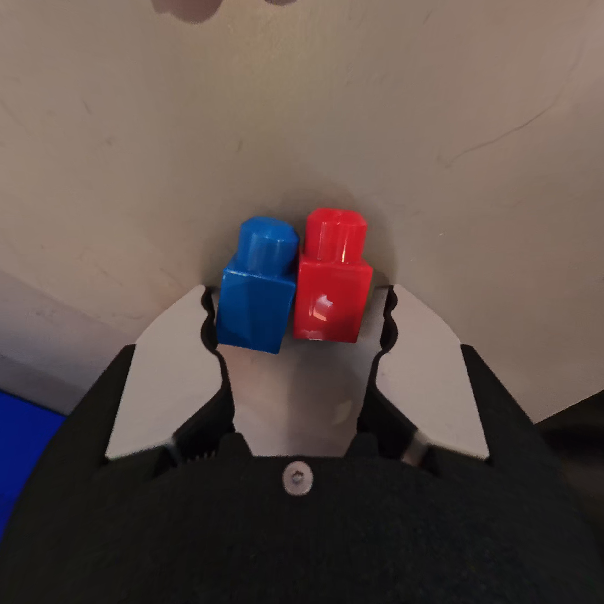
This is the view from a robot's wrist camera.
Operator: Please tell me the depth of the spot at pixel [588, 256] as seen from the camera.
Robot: I'd estimate 139 millimetres.
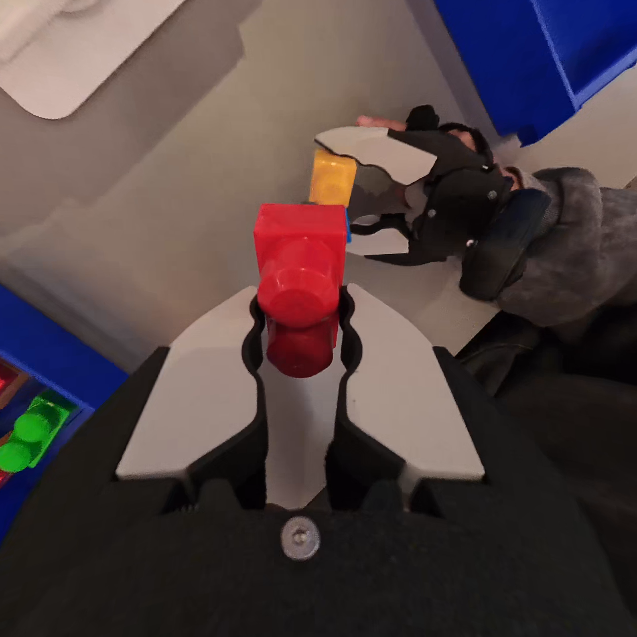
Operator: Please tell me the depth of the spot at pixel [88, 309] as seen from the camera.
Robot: I'd estimate 326 millimetres.
